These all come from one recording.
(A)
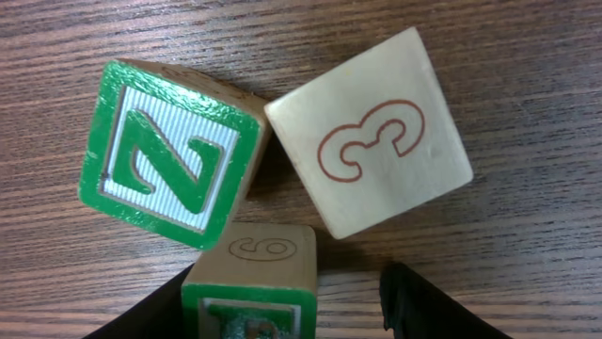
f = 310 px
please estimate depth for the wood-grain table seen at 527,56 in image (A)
Depth: 7.7 cm.
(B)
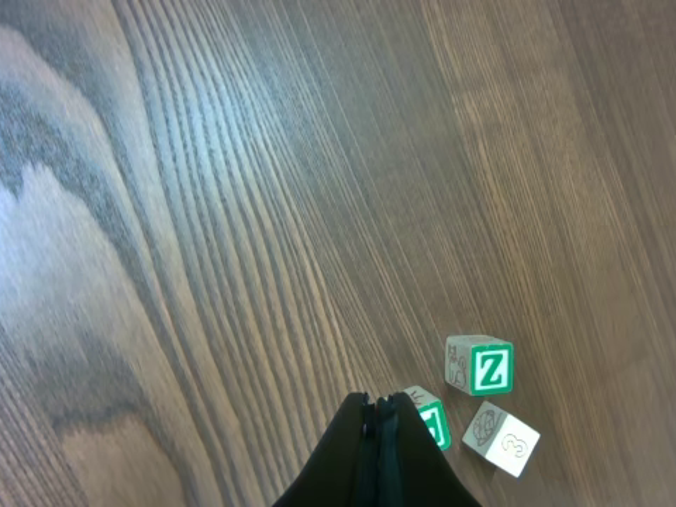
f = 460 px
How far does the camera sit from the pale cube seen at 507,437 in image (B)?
It's roughly 26.7 cm from the lens.
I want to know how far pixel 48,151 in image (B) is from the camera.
I'd estimate 23.5 cm.
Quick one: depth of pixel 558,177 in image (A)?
I'd say 8.6 cm.
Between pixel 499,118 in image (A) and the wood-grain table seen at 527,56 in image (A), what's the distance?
I'd say 1.6 cm.
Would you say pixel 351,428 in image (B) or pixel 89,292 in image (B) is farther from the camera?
My answer is pixel 89,292 in image (B).
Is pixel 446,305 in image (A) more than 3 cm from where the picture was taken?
Yes.
